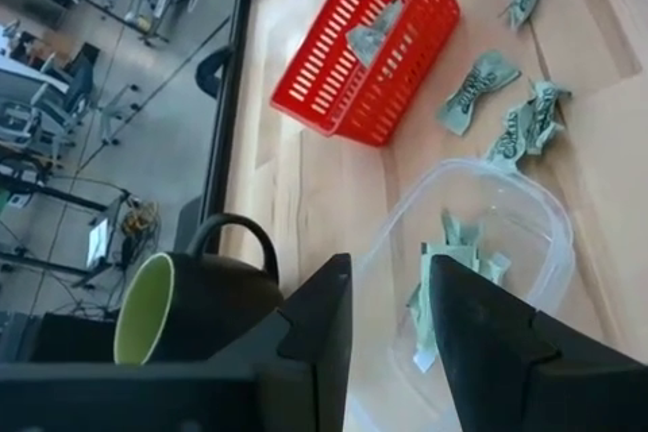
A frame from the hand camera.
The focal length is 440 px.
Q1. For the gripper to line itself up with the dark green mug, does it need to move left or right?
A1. left

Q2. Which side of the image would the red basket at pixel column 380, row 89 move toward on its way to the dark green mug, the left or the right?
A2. left

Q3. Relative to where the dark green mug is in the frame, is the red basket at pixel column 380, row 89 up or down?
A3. up

